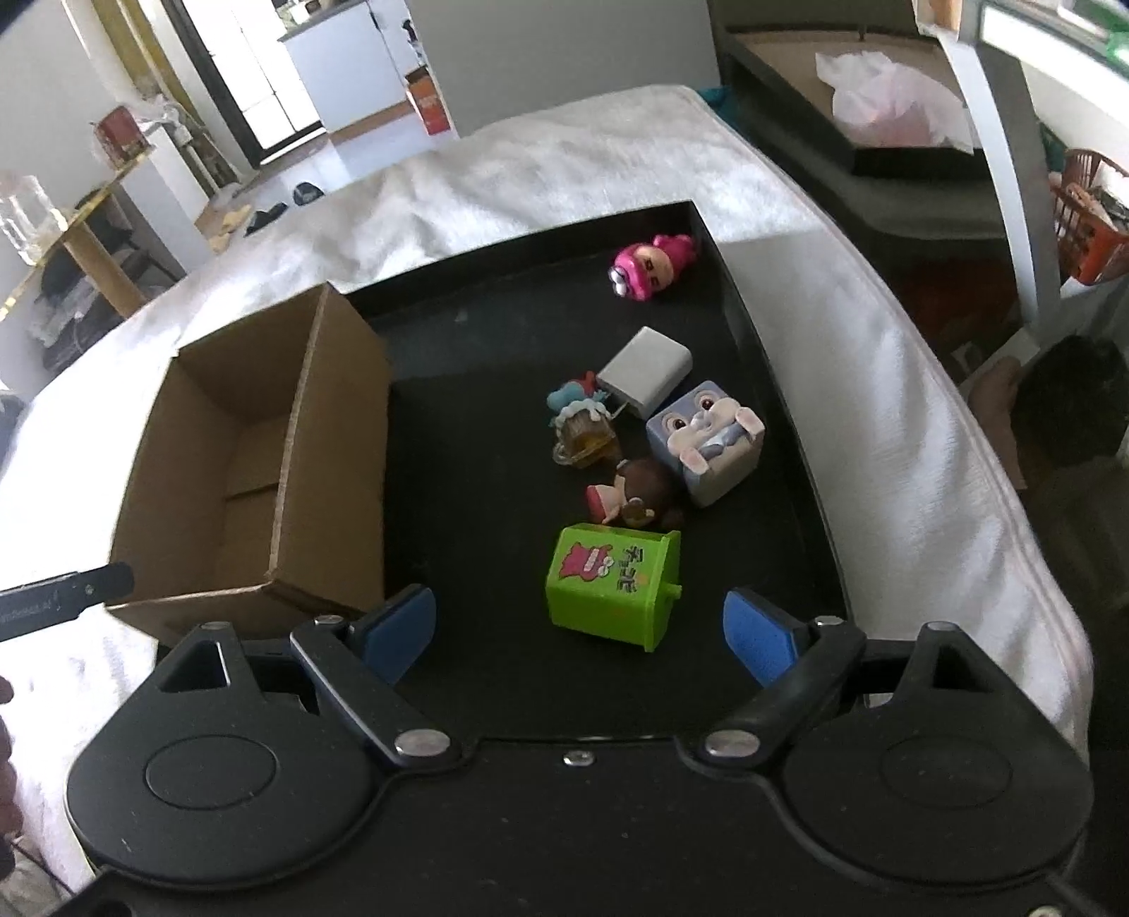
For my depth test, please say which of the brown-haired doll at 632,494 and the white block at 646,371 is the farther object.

the white block

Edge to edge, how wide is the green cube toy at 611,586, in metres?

0.058m

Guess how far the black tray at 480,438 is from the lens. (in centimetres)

31.7cm

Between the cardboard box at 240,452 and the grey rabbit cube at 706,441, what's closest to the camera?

the grey rabbit cube

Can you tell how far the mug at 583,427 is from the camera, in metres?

0.279m

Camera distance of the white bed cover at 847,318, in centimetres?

29.9cm

